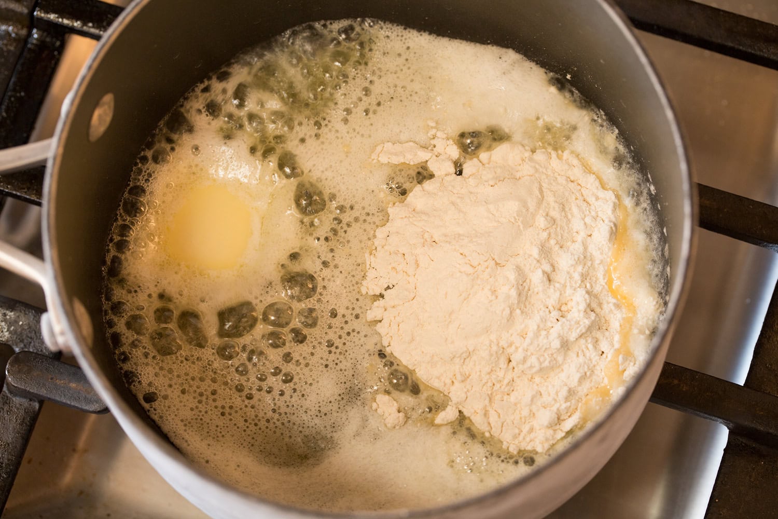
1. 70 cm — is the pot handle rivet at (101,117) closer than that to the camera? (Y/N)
Y.
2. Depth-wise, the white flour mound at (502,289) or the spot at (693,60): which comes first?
white flour mound at (502,289)
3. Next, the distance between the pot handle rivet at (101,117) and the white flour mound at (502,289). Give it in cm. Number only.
13.7
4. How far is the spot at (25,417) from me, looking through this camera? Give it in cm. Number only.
34.2
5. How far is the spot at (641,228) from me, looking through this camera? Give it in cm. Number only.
34.3
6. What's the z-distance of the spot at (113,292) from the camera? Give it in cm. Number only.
34.8
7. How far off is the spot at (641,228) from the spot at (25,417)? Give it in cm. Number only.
21.5
